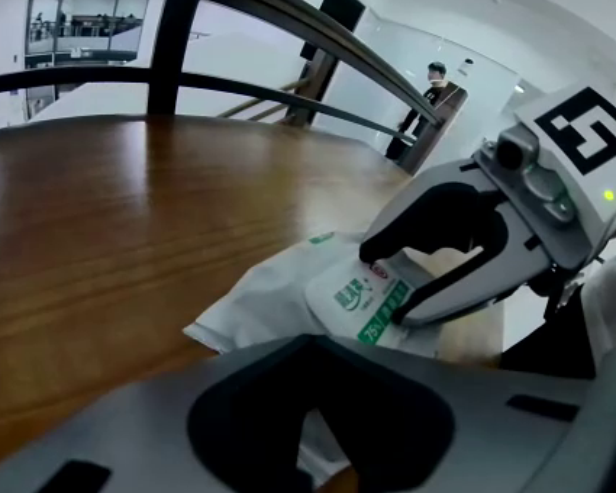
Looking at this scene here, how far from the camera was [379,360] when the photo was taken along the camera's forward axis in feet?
0.257

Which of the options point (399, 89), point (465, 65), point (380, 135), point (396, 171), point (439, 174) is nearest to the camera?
point (439, 174)

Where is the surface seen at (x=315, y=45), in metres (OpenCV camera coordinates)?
(0.021, -0.514, 0.437)

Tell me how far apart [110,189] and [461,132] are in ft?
12.112

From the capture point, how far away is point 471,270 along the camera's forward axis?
0.357 ft

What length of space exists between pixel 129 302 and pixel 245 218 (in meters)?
0.126

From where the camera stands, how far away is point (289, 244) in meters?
0.212

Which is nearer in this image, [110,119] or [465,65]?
[110,119]

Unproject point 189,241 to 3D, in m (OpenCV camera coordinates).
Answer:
(-0.096, -0.003, 0.164)

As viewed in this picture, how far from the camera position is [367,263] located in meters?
0.166

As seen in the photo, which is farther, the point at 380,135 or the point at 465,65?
the point at 380,135

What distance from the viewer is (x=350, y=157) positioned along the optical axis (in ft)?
1.677

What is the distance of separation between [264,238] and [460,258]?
1.210 feet

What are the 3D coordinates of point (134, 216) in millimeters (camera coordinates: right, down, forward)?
(-146, -23, 154)

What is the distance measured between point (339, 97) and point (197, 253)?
4275 mm

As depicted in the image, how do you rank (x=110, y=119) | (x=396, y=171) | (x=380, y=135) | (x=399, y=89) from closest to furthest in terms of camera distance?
(x=110, y=119) → (x=396, y=171) → (x=399, y=89) → (x=380, y=135)

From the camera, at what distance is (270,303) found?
0.122 meters

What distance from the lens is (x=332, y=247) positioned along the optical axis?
16.8 centimetres

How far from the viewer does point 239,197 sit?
22.9 cm

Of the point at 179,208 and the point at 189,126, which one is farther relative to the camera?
the point at 189,126

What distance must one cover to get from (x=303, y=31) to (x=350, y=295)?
1.906 feet

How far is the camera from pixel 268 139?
380mm

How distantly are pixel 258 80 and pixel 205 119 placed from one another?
1893 mm
